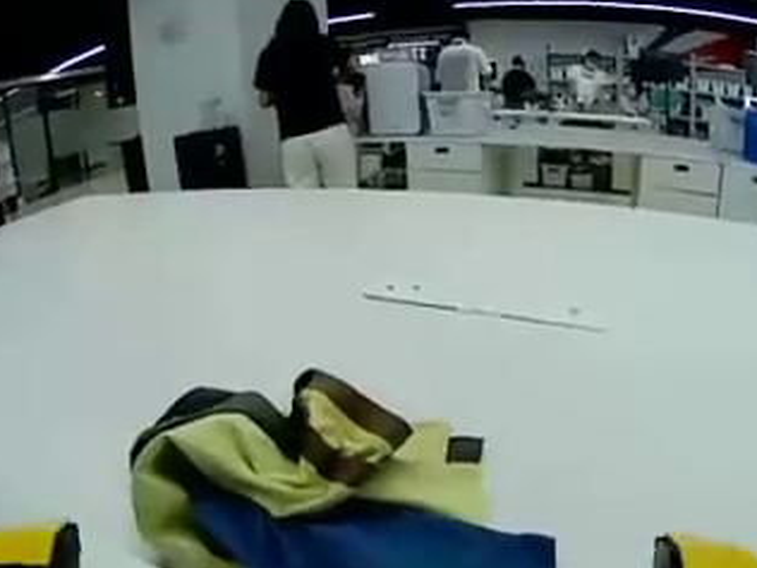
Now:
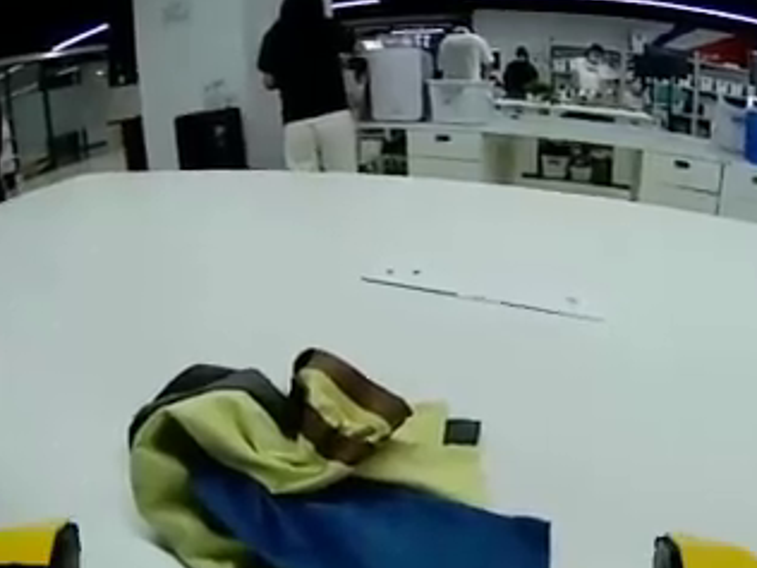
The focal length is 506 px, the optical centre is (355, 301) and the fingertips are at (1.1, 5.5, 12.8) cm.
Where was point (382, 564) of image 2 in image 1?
out of view
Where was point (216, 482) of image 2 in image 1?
[218, 506]
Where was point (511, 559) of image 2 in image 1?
out of view
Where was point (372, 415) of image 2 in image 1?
[373, 436]
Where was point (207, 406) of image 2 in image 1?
[207, 430]
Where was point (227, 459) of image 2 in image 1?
[227, 482]
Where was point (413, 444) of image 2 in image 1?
[415, 463]
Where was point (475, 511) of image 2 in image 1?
[479, 530]
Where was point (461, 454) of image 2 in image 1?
[463, 472]
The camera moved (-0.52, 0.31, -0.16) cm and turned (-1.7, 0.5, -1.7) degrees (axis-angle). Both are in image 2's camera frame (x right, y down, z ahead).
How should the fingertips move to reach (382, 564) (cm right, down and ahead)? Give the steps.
Match in image 1: out of view, so can't triangulate
Estimated depth ≈ 24.0 cm
Right of the camera ≈ 1.4 cm
Down from the camera ≈ 13.8 cm
Offset = (right, down, depth) − fingertips = (1.4, 13.8, 24.0) − (1.1, 5.5, 12.8) = (0.3, 8.3, 11.2) cm
If I closed now, would that point be between the fingertips? no
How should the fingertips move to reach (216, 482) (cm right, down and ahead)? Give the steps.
Match in image 1: (218, 506)
Lens distortion: too large to triangulate
Estimated depth ≈ 27.2 cm
Right of the camera ≈ -8.0 cm
Down from the camera ≈ 10.5 cm
Offset = (right, down, depth) − fingertips = (-8.0, 10.5, 27.2) − (1.1, 5.5, 12.8) = (-9.1, 5.0, 14.4) cm
If I closed now, would that point be between the fingertips? no
